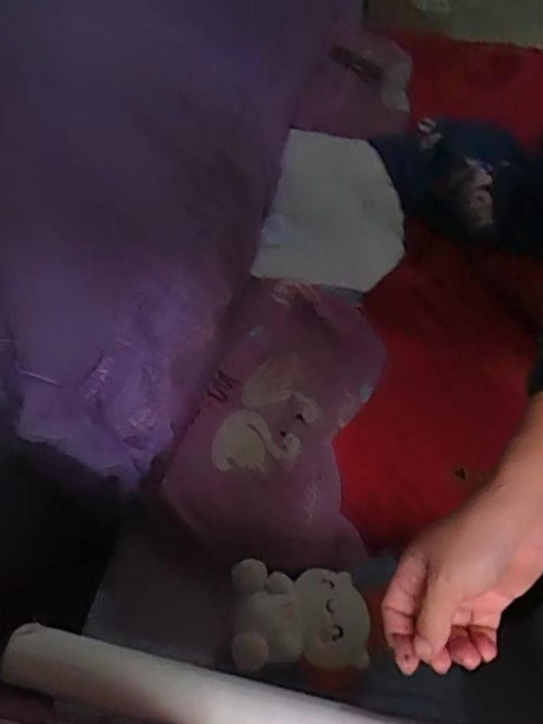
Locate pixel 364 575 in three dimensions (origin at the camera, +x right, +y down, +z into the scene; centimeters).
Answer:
(14.9, 34.2, 91.2)

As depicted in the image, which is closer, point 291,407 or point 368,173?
point 291,407

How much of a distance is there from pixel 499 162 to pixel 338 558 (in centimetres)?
96.4

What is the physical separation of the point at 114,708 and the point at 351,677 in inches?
22.94

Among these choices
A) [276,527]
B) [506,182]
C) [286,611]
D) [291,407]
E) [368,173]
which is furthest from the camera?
[368,173]

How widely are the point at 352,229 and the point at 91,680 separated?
123.9 centimetres

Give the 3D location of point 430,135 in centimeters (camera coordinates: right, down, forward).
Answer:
(40.5, -57.7, 144.7)

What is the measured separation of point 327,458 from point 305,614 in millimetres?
275

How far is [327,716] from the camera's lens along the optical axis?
1.227ft

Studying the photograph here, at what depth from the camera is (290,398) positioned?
103.7cm

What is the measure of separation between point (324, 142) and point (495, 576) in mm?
1275

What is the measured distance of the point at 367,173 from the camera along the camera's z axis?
4.717ft

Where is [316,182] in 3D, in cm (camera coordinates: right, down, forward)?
(10.8, -42.7, 135.1)

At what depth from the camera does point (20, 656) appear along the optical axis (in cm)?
40.1

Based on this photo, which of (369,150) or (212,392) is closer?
(212,392)

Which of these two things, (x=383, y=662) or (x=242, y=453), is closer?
(x=383, y=662)

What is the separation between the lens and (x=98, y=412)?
2.412 feet

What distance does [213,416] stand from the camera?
100.3 cm

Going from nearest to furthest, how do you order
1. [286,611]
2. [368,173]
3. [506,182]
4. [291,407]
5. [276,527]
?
1. [286,611]
2. [276,527]
3. [291,407]
4. [506,182]
5. [368,173]

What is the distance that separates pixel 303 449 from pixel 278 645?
31.9cm

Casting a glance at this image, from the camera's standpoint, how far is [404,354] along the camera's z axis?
1.172 m

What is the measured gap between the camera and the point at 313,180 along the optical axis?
1.345 metres

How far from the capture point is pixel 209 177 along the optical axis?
1035 mm
